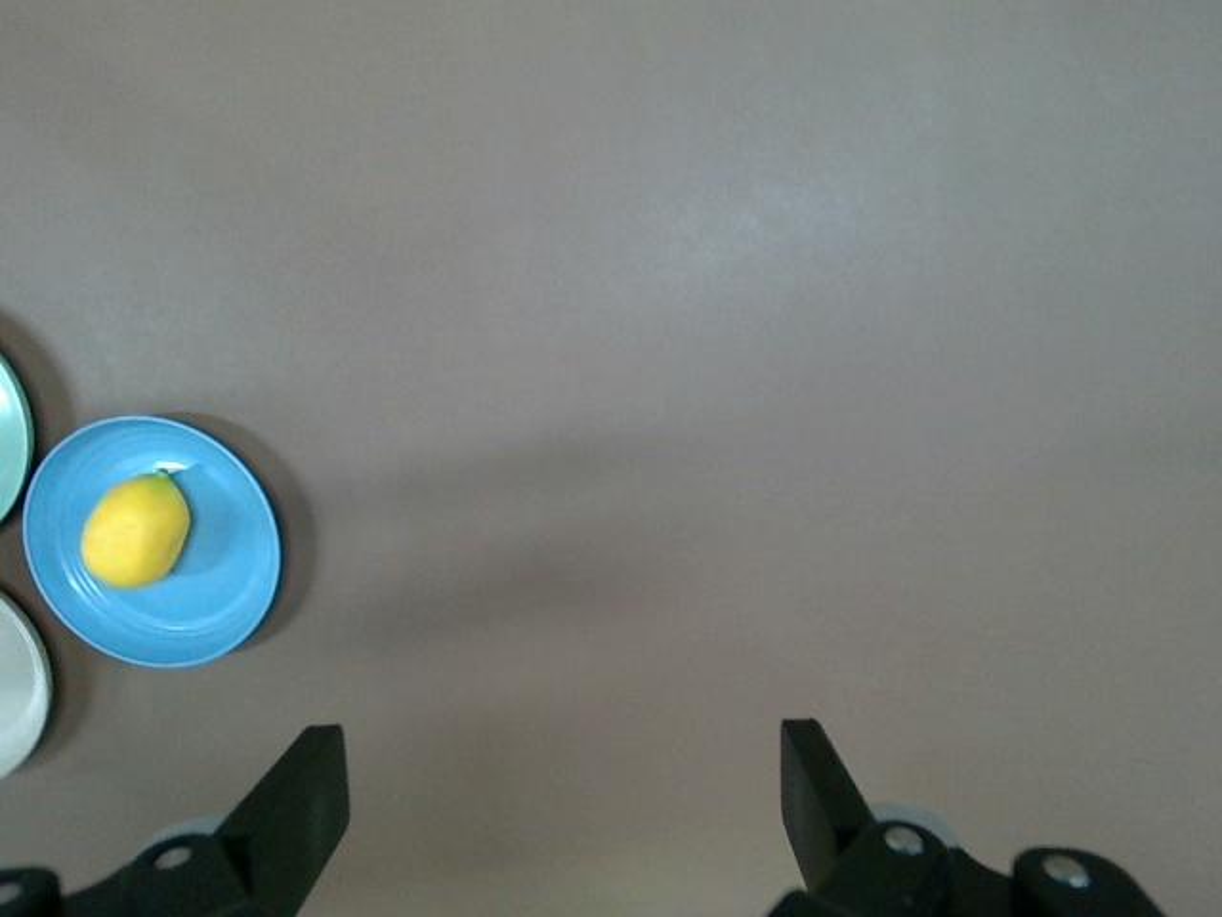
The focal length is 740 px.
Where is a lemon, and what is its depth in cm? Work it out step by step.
Position in the image: (134, 535)
Opposite edges: (112, 488), (158, 579)
Size in the image = sqrt((158 - 112)**2 + (579 - 488)**2) = 102 px
Actual size ~ 7.2 cm
Depth = focal length * actual size / size in the image = 740 * 7.2 / 102 = 52.2 cm
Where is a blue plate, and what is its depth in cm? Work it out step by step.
Position in the image: (184, 619)
Opposite edges: (25, 541), (277, 541)
Size in the image = 277 - 25 = 252 px
Actual size ~ 18.9 cm
Depth = focal length * actual size / size in the image = 740 * 18.9 / 252 = 55.5 cm
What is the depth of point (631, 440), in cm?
54.6
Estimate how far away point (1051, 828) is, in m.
0.592
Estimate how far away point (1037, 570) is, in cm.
55.2
